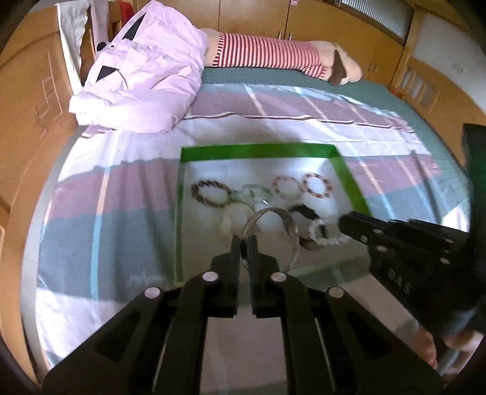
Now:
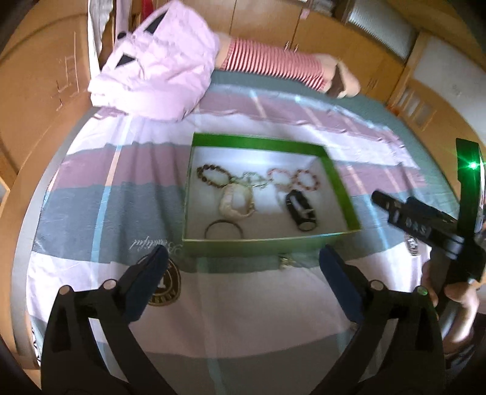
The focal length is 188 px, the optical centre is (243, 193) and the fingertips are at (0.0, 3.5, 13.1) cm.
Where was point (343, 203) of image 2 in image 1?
[359, 208]
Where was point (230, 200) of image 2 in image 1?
[228, 225]
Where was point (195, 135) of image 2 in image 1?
[183, 150]
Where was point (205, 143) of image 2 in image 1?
[197, 157]
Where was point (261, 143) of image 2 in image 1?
[261, 149]
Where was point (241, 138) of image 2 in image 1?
[238, 146]
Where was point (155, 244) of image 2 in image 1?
[151, 279]
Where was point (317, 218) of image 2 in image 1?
[331, 231]
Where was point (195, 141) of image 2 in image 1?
[185, 156]
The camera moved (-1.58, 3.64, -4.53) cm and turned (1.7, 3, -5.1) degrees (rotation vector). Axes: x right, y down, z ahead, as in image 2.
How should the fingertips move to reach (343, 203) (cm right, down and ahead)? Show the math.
Match in image 1: (359, 208)
Lens distortion: too large to triangulate
Depth ≈ 30.8 cm
Right of the camera ≈ 18.4 cm
Down from the camera ≈ 1.7 cm
From the fingertips = (right, down, depth) - fingertips = (18.4, 1.7, 30.8) - (0.0, 3.5, 13.1) = (18.4, -1.8, 17.7) cm
If I closed now, would that point be between the fingertips? no
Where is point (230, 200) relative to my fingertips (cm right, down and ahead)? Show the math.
Match in image 1: (228, 225)
Lens distortion: small
With the camera's turn undone = (228, 225) rotated by (-1.7, -3, 5.1) degrees = (215, 229)
Shift in y = 229 - 200 = 29 px
Pixels from centre = 229 - 193 = 36 px
Depth = (focal length · move down - pixels from centre · move ahead) / shift = (188 · 3.64 - 36 · (-4.53)) / 29 = (684.32 - (-163.08)) / 29 = 847.4 / 29 = 29.2 cm
Right of the camera = (x - centre x) · depth / focal length = (230 - 243) · 29.2 / 188 = -2.0 cm
Down from the camera = (y - centre y) · depth / focal length = (200 - 193) · 29.2 / 188 = 1.1 cm
From the fingertips = (right, down, depth) - fingertips = (-2.0, 1.1, 29.2) - (0.0, 3.5, 13.1) = (-2.0, -2.4, 16.1) cm
If I closed now, would that point be between the fingertips? no
